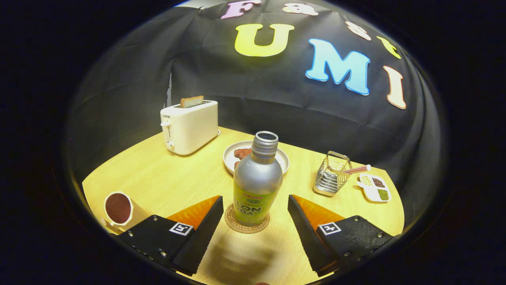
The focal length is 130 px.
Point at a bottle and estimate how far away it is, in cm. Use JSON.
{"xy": [257, 180], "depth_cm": 12.7}
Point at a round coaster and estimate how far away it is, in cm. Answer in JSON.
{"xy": [246, 228], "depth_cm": 20.3}
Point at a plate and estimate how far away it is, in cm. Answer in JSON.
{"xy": [282, 160], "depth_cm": 39.1}
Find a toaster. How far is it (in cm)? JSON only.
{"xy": [189, 127], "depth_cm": 37.6}
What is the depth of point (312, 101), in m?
0.507
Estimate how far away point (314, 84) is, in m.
0.467
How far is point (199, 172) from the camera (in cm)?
34.1
